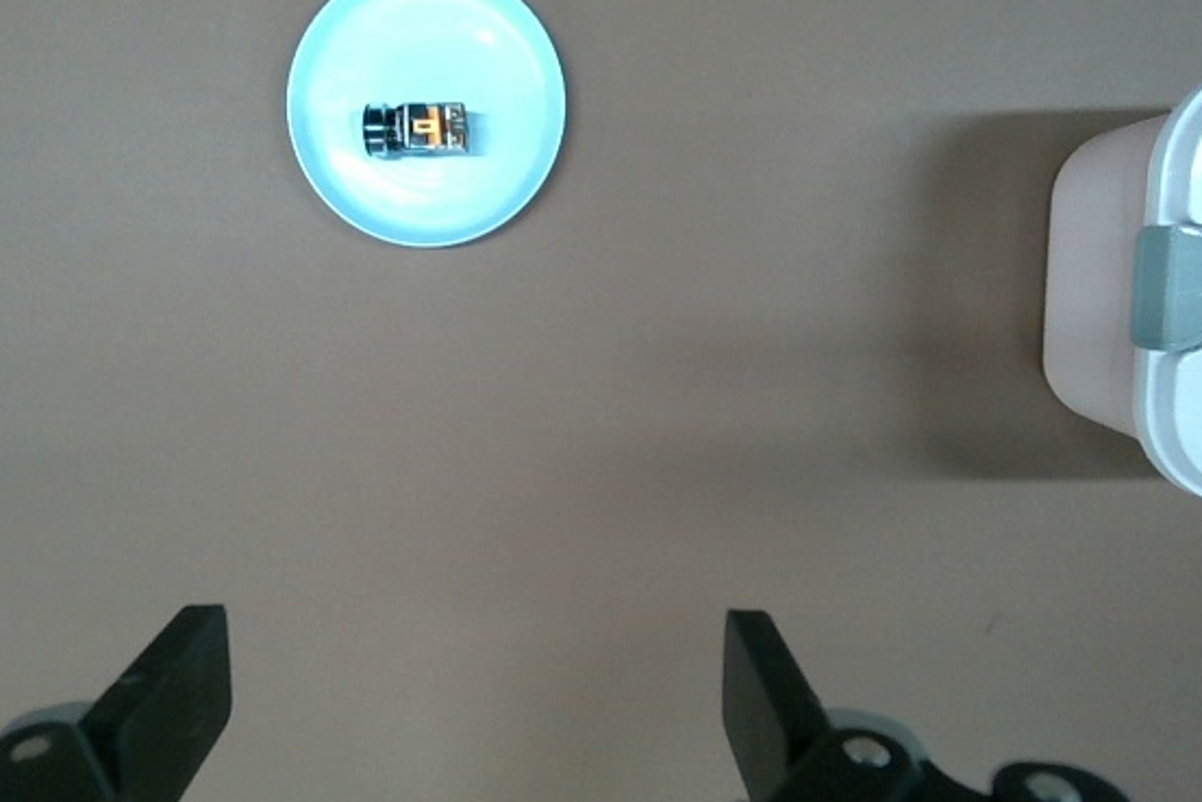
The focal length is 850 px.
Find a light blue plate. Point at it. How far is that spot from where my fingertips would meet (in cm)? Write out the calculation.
Where the fingertips would meet: pixel (475, 655), depth ≈ 16.4 cm
Light blue plate: pixel (418, 33), depth ≈ 56.6 cm
Ahead = object depth - fingertip depth = 56.6 - 16.4 = 40.2 cm
Right of the fingertips ≈ -6.4 cm
Down from the fingertips ≈ -26.7 cm
Total distance = √(ahead² + right² + down²) = √(40.2² + (-6.4)² + (-26.7)²) = 48.7 cm
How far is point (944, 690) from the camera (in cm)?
61.8
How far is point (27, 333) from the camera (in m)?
0.598
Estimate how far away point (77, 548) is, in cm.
61.5
